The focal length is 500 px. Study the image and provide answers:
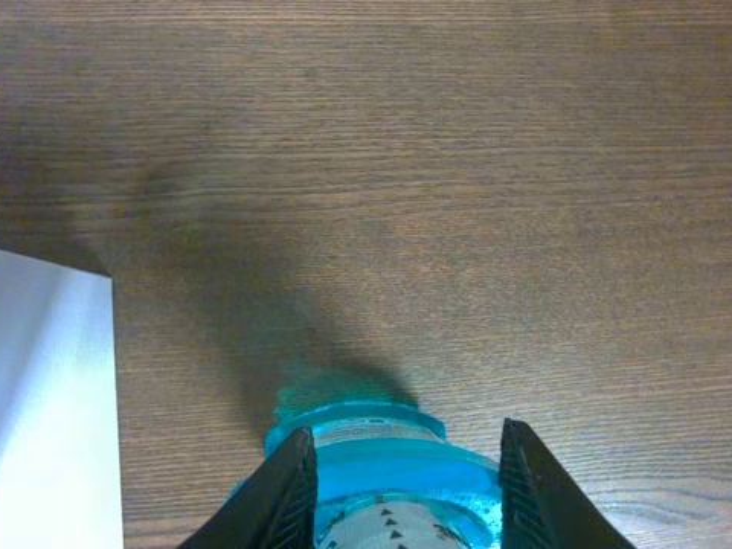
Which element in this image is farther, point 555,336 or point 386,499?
point 555,336

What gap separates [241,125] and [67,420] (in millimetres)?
151

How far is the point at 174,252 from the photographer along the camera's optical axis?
0.241m

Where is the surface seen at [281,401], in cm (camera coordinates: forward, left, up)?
(23.8, 4.0, -6.1)

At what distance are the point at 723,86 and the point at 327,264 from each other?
0.254 metres

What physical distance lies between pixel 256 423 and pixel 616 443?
182 millimetres

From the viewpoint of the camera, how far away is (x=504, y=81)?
26.6 centimetres

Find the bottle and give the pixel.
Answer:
(365, 459)

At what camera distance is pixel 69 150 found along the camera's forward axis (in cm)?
24.2

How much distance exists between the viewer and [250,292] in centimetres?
24.2

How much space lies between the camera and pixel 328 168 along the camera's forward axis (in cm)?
25.2

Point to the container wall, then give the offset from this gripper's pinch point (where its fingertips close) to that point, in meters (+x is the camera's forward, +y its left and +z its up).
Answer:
(51, 412), offset (0.081, 0.114, -0.013)

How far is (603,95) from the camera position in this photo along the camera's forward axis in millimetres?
270

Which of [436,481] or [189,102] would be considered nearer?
[436,481]

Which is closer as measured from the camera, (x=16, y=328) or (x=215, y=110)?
(x=16, y=328)

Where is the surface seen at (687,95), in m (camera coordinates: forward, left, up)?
(0.275, -0.186, 0.104)

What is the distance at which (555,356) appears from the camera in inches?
9.89

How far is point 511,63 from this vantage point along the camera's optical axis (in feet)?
0.877

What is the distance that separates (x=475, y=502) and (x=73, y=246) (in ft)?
0.697
